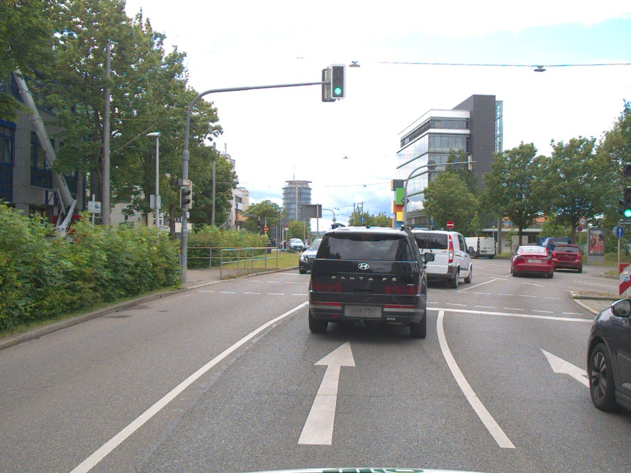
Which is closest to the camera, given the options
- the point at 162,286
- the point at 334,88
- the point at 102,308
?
the point at 102,308

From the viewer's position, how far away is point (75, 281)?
12.8 m

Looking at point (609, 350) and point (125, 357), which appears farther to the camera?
point (125, 357)

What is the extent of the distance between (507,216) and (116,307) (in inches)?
2071

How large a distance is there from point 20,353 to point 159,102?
32.9 m

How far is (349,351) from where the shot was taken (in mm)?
8686

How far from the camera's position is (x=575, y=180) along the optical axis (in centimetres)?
4762

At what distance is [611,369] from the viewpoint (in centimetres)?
586

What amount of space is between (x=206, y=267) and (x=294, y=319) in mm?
17419

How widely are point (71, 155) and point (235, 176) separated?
42.7 metres

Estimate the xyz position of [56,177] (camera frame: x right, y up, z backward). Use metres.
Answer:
(-13.44, 2.92, -33.61)

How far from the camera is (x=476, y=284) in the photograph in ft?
76.7

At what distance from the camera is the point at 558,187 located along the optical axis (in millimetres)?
48431

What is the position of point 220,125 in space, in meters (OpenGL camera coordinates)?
(-7.10, 7.97, -48.11)

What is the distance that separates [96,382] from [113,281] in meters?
7.71

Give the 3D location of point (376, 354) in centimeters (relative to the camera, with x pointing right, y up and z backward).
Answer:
(82, -153, -862)

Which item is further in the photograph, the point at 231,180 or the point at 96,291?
the point at 231,180

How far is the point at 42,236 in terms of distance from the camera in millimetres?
11298

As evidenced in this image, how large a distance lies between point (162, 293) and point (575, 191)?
135 feet

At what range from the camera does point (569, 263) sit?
33.6 metres

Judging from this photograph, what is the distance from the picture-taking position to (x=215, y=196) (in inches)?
2614

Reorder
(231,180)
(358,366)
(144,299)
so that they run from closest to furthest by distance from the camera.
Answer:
(358,366) < (144,299) < (231,180)

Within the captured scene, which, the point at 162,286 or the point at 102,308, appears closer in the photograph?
the point at 102,308
